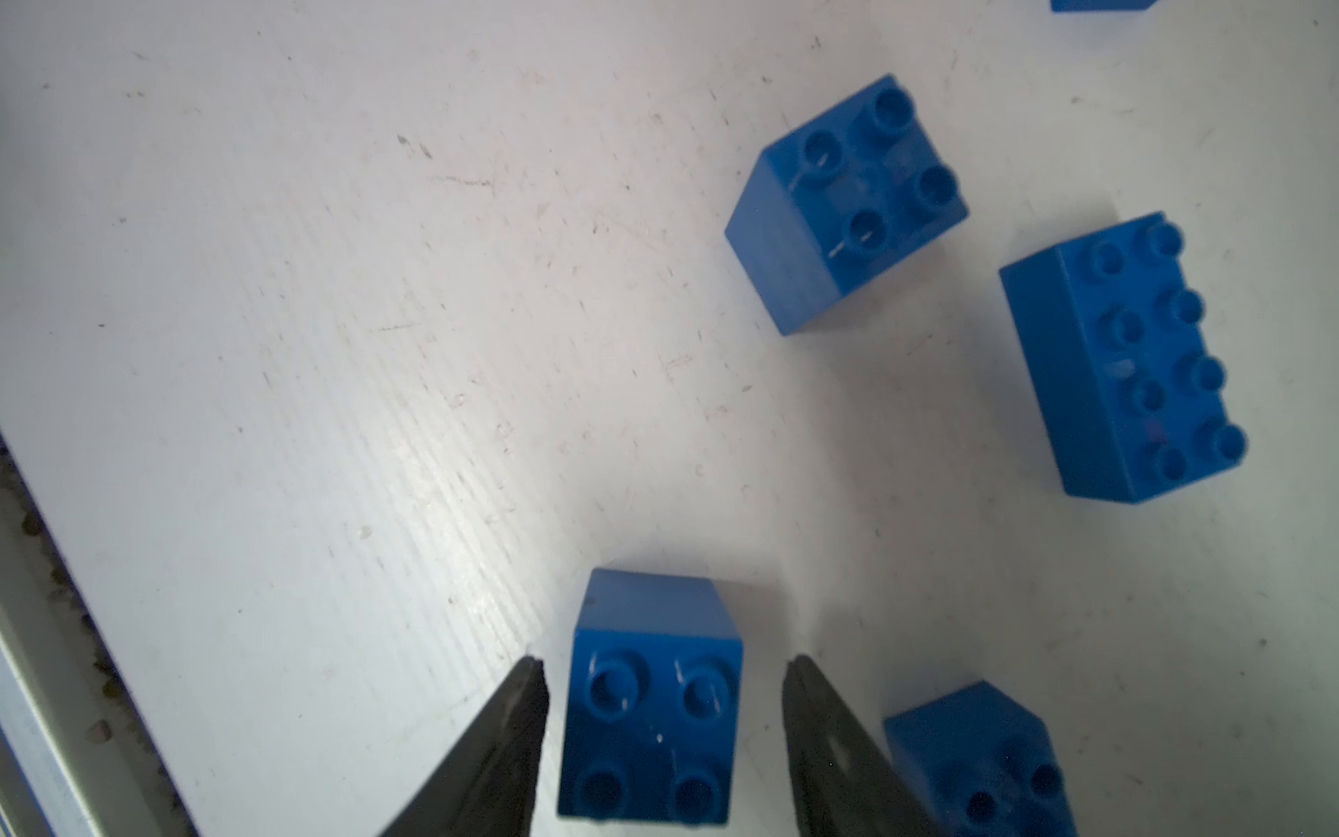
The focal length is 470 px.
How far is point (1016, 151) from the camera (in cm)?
13.7
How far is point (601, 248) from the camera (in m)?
0.125
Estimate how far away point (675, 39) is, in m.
0.130
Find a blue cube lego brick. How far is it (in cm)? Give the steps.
Pixel: (653, 695)
Endpoints: (568, 692), (738, 708)
Size in the image = √((738 - 568)² + (708 - 692)²) = 171 px
Actual size ≈ 3.1 cm
Distance from the camera = focal length · actual size / size in the image = 470 · 3.1 / 171 = 8.5 cm
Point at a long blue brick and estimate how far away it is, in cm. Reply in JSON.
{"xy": [1123, 363], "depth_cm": 11.7}
